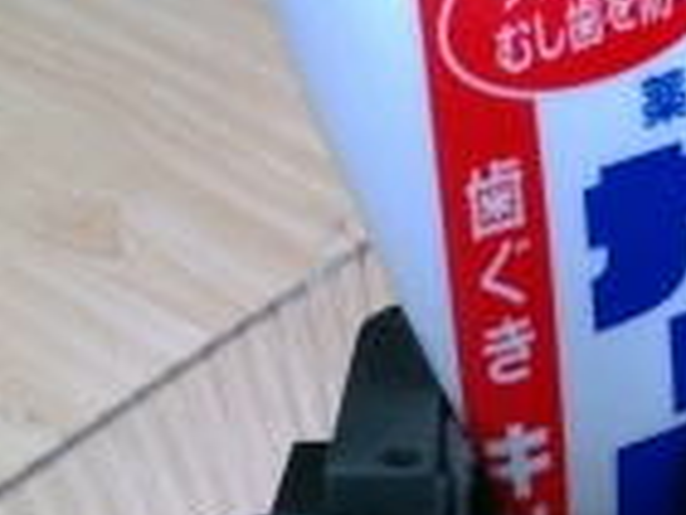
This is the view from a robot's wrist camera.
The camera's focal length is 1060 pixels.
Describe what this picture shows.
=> A close-up of a white tube-like package with Japanese text in red and blue areas, next to a dark gripper part, over a pale wood-grain surface with a dark seam.
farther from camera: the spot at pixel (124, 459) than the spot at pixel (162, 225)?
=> No.
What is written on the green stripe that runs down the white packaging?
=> The stripe is red, not green, and it carries white Japanese writing.
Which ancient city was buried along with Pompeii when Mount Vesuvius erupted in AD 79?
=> Herculaneum
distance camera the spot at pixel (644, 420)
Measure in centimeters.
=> 8.0cm.
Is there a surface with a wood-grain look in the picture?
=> Yes, a pale surface with a wood-grain pattern is visible on the left.
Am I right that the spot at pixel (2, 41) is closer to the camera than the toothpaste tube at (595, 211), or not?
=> No.
